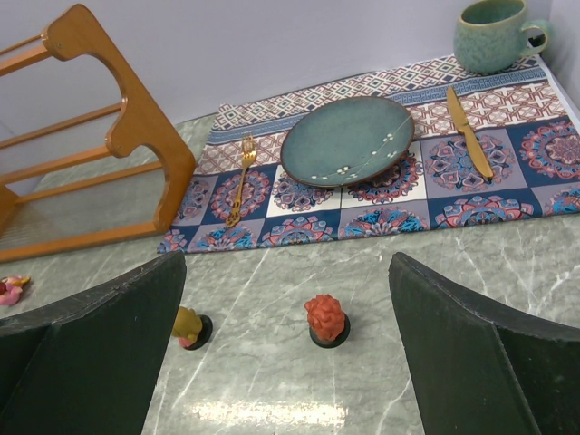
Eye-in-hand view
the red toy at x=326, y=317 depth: 35.2 centimeters
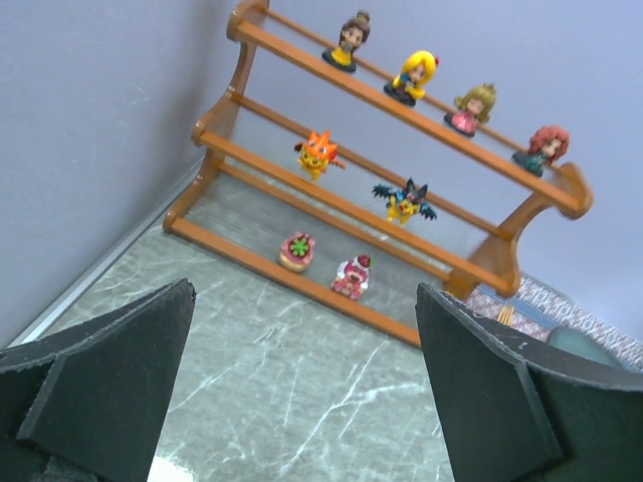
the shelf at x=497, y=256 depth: 61.1 centimeters
